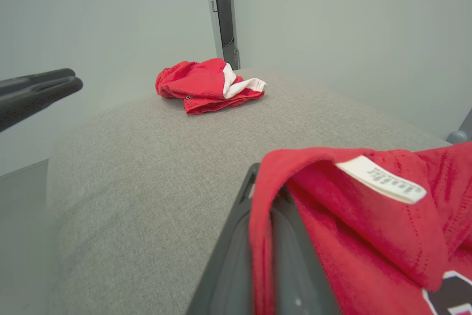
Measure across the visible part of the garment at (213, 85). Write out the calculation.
Physical span ≈ 19.0 cm
Edges: (156, 90), (263, 81)
Span in the image = sqrt((263 - 156)^2 + (90 - 81)^2) = 107 px
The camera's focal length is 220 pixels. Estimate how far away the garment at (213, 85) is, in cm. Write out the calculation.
Distance from the camera = focal length * physical span / span in the image = 220 * 19.0 / 107 = 39.1 cm
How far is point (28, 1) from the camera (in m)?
0.530
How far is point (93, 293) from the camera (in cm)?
18.3
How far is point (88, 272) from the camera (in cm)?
19.7
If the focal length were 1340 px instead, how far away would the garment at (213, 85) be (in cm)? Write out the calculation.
Distance from the camera = focal length * physical span / span in the image = 1340 * 19.0 / 107 = 237.9 cm
